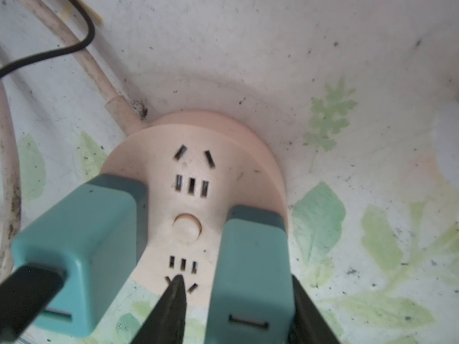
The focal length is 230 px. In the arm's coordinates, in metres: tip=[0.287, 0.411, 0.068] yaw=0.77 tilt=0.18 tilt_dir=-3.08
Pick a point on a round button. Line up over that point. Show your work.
Round button: at (187, 227)
Going straight down, the gripper lands at: (235, 284)
Error right in the image ≈ -0.026 m
Error up in the image ≈ 0.008 m
Image right, in the arm's axes = (cos(yaw), sin(yaw)) = (cos(0.77), sin(0.77)) = (0.718, 0.696)
Image up, in the arm's axes = (-sin(yaw), cos(yaw)) = (-0.696, 0.718)
Move = error right × image right + error up × image up = -0.026 × (0.718, 0.696) + 0.008 × (-0.696, 0.718) = (-0.024, -0.012) m
Goal = tip + move = (0.287, 0.411) + (-0.024, -0.012) = (0.263, 0.399) m
Length of the move = √((-0.024)² + (-0.012)²) = 0.027 m
Lined up to begin with (within 0.02 m)? 0.027 ≥ 0.02, so no
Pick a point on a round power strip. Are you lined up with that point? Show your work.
Round power strip: at (206, 166)
Going straight down, the gripper lands at: (235, 284)
Error right in the image ≈ -0.017 m
Error up in the image ≈ 0.037 m
Image right, in the arm's axes = (cos(yaw), sin(yaw)) = (cos(0.77), sin(0.77)) = (0.718, 0.696)
Image up, in the arm's axes = (-sin(yaw), cos(yaw)) = (-0.696, 0.718)
Move = error right × image right + error up × image up = -0.017 × (0.718, 0.696) + 0.037 × (-0.696, 0.718) = (-0.038, 0.015) m
Goal = tip + move = (0.287, 0.411) + (-0.038, 0.015) = (0.249, 0.426) m
Length of the move = √((-0.038)² + 0.015²) = 0.041 m
Lined up (within 0.02 m)? 0.041 ≥ 0.02, so no
